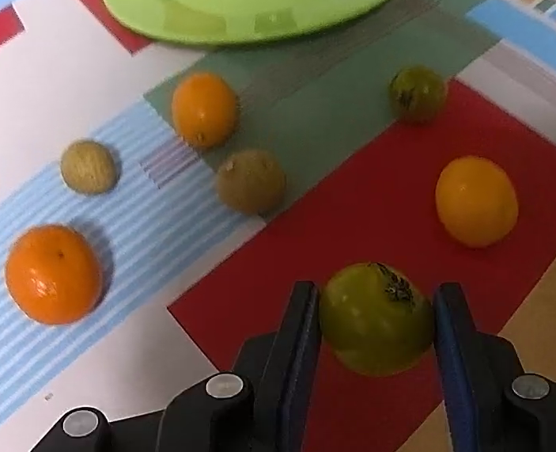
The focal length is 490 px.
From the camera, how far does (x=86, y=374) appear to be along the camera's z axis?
7.13 inches

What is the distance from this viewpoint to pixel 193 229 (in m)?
0.210

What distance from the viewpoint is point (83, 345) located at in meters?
0.187

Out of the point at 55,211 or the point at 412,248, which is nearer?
the point at 412,248

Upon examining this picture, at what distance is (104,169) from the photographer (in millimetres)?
213

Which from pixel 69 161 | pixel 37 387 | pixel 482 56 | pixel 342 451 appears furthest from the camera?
pixel 482 56

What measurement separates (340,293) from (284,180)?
0.101 metres

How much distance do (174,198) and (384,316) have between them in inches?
5.48

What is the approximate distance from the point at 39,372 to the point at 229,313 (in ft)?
0.290

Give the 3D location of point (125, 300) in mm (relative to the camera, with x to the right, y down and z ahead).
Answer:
(-65, 32, 196)

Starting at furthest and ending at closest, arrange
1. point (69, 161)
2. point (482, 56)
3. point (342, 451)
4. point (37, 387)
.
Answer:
point (482, 56) → point (69, 161) → point (37, 387) → point (342, 451)

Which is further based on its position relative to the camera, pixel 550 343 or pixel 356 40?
pixel 356 40

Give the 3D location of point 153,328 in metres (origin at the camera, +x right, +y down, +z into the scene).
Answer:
(-0.051, 0.041, 0.189)

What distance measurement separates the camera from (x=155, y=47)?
27.8 centimetres

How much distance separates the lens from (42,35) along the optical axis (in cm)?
30.1

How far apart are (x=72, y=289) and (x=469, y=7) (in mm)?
281

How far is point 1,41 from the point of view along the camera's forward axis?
303mm

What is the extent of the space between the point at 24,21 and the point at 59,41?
0.188ft

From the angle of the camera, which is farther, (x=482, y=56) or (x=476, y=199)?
(x=482, y=56)

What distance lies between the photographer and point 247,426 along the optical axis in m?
0.077

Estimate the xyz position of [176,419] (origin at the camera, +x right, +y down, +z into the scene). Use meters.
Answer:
(-0.017, 0.031, 0.074)

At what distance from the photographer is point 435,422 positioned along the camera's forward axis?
6.26 inches
